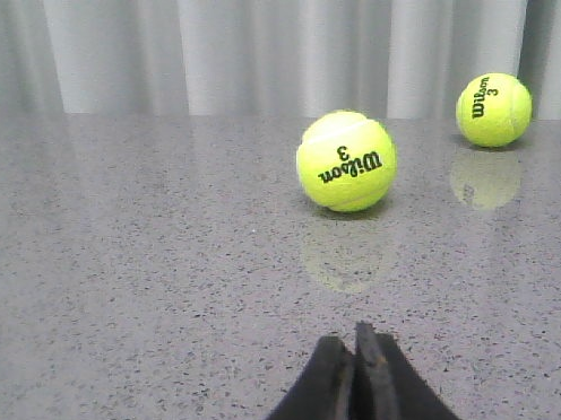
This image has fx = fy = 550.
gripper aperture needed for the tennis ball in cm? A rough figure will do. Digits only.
7
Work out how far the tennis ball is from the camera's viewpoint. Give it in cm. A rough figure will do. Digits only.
35
